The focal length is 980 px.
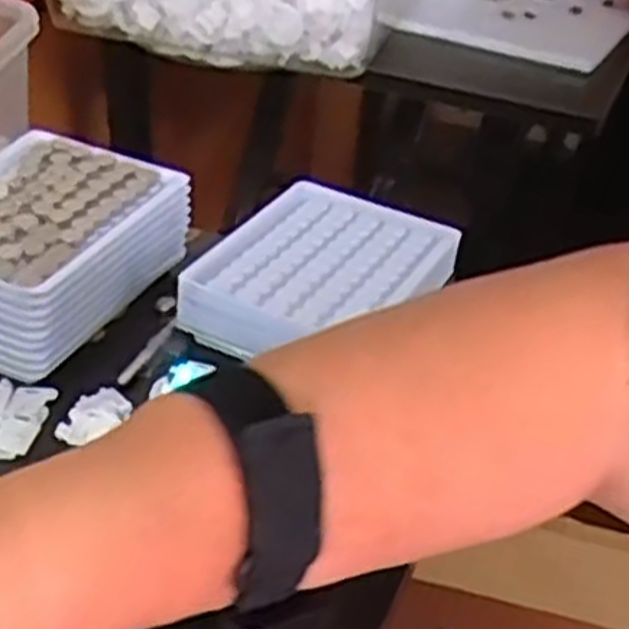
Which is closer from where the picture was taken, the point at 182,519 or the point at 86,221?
the point at 182,519

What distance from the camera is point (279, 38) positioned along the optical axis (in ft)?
2.388

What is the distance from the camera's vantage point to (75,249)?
1.474ft

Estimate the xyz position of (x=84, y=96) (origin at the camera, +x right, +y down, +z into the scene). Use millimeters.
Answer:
(-213, -201, 920)

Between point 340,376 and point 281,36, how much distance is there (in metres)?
0.495

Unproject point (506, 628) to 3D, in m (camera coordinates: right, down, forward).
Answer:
(0.117, 0.190, 0.587)

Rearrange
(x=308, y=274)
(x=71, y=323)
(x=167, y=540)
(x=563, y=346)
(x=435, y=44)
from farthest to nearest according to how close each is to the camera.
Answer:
(x=435, y=44)
(x=308, y=274)
(x=71, y=323)
(x=563, y=346)
(x=167, y=540)

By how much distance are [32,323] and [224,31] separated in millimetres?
382

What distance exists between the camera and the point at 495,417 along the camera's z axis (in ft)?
0.954

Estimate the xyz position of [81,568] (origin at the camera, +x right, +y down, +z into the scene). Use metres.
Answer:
(-0.057, 0.062, 0.233)

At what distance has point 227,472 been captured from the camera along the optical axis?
0.255m

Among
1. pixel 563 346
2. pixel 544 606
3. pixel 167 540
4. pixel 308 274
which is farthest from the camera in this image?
pixel 544 606

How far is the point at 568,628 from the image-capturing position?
1.884ft

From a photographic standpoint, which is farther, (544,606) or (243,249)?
(544,606)

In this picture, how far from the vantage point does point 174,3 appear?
0.734 meters

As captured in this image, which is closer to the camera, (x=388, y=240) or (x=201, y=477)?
(x=201, y=477)

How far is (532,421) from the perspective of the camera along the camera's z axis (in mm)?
296

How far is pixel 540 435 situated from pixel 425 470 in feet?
0.130

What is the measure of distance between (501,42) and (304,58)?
0.714 ft

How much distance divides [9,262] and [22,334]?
3.2 centimetres

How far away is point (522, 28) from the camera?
896 mm

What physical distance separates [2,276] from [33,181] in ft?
0.269

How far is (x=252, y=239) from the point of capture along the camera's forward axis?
51.5 cm
